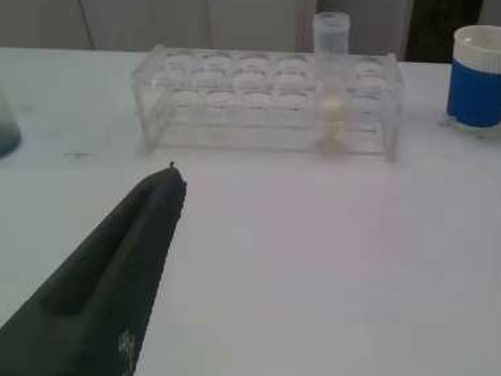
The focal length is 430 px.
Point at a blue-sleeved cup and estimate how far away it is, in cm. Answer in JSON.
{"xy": [492, 59], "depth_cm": 39.9}
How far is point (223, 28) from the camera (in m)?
1.286
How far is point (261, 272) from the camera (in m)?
0.302
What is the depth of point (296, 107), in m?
0.390
